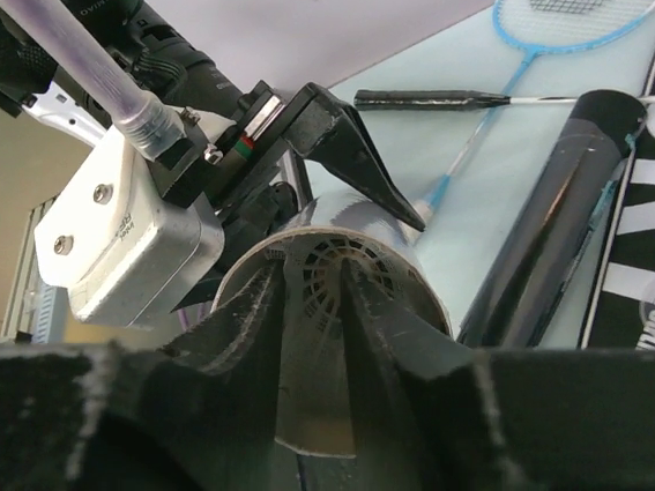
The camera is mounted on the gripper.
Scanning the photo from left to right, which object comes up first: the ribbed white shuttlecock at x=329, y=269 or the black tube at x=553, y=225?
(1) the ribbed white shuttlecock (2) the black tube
1
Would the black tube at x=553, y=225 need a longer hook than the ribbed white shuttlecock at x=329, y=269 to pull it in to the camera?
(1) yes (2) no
1
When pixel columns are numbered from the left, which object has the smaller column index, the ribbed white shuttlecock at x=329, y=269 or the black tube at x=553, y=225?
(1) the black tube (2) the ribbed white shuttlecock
2
